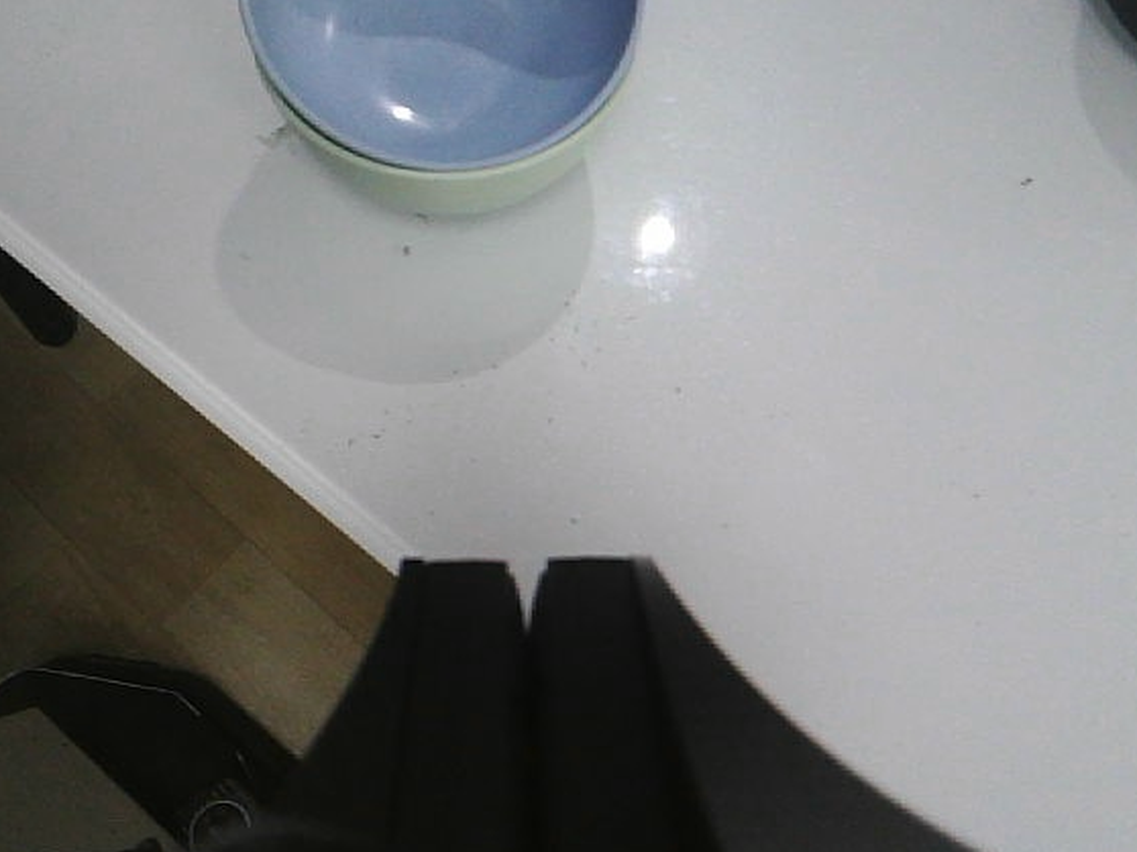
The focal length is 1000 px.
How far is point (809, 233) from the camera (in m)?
0.385
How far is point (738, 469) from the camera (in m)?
0.344
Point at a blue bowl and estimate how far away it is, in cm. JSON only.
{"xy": [441, 31], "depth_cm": 39.1}
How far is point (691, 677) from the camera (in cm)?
8.8
